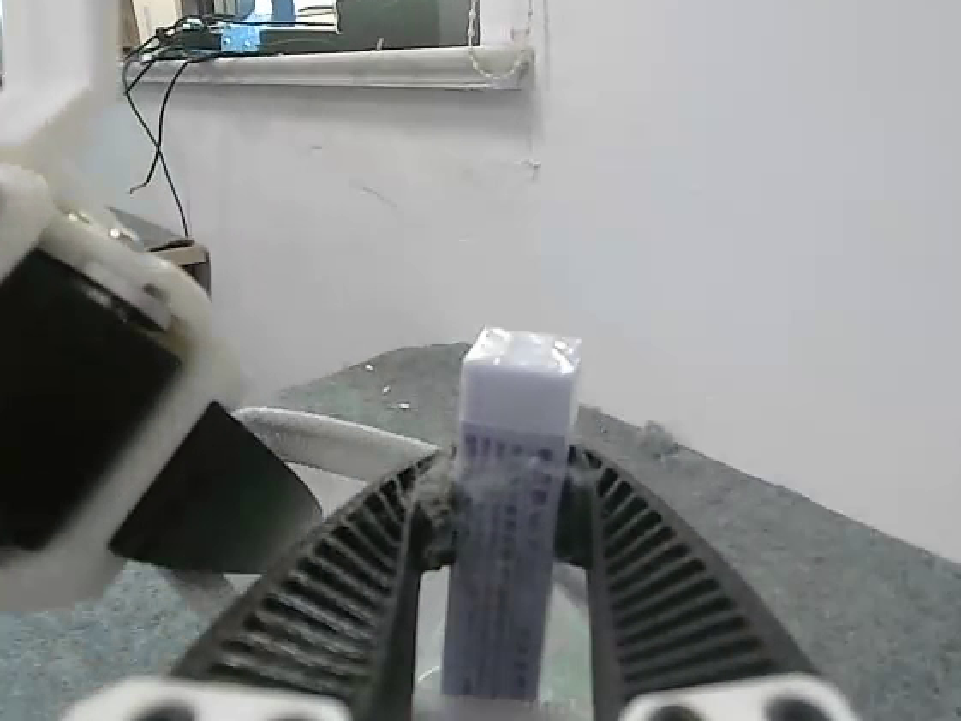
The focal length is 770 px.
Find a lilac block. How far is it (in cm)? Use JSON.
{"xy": [518, 394], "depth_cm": 11.2}
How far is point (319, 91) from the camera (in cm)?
71.0
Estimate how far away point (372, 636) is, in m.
0.087
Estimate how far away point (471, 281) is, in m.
0.637
